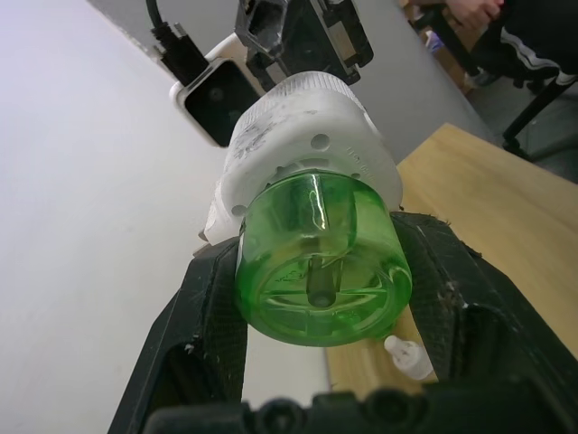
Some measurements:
When you look at this picture and think about how far things are from the camera, which would you say is nearer, point x=548, y=247 or point x=30, y=325?
point x=30, y=325
Between point x=337, y=240 and point x=321, y=110, which is nearer the lens?
point x=337, y=240
Distance of point x=283, y=243 from the lens? A rough figure will do. Don't use digits.
seventy-six millimetres
What is the depth value of point x=349, y=267? A rough figure will do. Don't use digits.
seventy-eight millimetres
From this vantage point, how far off is point x=515, y=288? A rough figure will do. Don't use digits.
sixty-seven millimetres
Find the real distance, not the image one, between point x=30, y=325 and point x=321, y=110. A rough figure will do. Don't use digits.
two hundred fifty-four millimetres
